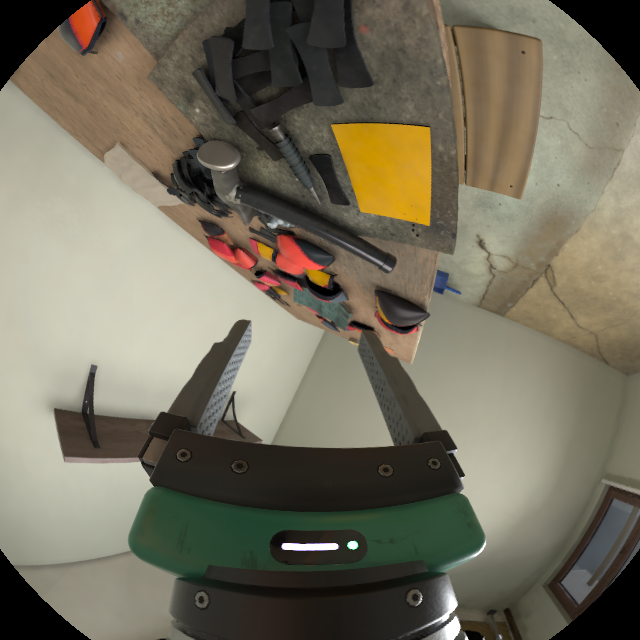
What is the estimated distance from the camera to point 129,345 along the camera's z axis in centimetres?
60.5

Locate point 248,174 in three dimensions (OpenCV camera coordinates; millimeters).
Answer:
(-82, -167, 228)

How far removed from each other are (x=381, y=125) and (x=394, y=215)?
3.73 inches

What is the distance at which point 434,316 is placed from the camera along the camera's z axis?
5.463 ft

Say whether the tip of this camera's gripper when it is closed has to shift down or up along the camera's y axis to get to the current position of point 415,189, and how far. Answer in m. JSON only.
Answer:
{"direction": "up", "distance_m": 0.114}

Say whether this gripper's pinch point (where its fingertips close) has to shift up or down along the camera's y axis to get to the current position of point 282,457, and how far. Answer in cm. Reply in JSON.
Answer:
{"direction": "down", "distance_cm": 2.4}

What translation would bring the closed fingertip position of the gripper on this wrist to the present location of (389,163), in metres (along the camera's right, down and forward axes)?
(0.062, -0.128, -0.023)

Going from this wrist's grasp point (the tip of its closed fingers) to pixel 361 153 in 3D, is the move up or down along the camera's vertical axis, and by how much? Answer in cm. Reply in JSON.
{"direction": "up", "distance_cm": 13.7}

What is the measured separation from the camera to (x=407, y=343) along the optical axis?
760mm

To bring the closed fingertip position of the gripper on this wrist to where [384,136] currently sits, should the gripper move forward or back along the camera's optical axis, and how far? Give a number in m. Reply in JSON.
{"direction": "back", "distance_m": 0.045}

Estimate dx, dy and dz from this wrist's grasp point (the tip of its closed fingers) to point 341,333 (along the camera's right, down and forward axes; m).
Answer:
(0.119, 0.057, 1.027)

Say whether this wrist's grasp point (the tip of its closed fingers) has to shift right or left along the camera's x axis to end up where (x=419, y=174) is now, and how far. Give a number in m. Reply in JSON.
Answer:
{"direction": "right", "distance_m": 0.083}

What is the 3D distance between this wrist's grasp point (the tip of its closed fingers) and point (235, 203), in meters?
0.214

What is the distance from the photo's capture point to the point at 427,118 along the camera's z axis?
9.5 cm

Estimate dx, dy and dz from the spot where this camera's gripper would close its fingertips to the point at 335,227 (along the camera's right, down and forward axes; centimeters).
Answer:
(2.8, -11.6, 8.7)

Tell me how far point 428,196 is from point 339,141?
0.081 m

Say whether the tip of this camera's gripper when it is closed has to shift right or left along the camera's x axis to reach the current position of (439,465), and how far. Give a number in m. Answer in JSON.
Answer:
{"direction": "right", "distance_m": 0.043}

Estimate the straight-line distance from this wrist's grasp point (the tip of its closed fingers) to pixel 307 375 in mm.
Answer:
1748

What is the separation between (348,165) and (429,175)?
0.066m

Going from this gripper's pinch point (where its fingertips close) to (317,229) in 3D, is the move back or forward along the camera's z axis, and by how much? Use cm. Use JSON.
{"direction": "forward", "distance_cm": 8.7}
